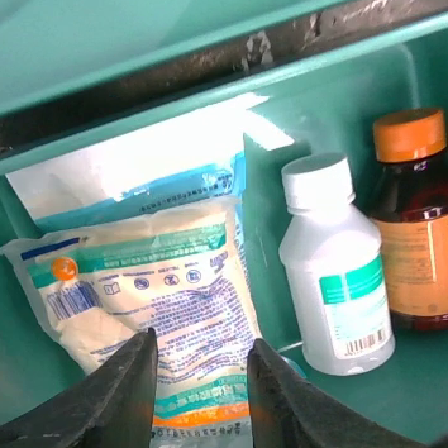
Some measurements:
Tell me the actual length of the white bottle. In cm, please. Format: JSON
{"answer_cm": 10.2}

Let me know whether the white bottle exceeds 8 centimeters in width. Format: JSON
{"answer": false}

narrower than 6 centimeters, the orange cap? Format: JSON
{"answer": true}

